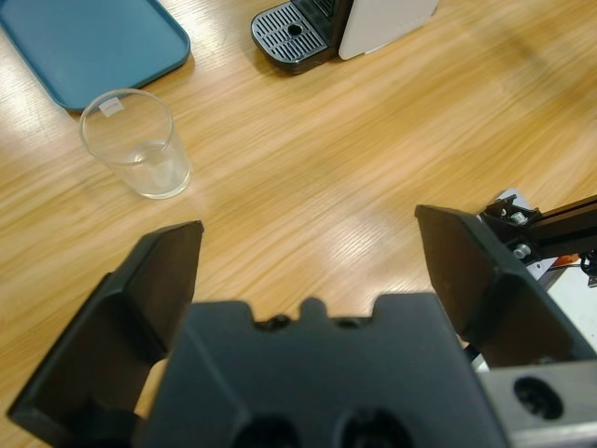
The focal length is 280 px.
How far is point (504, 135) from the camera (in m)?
0.40
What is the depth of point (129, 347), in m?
0.08
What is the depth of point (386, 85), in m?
0.39
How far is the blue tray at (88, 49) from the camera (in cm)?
33.6
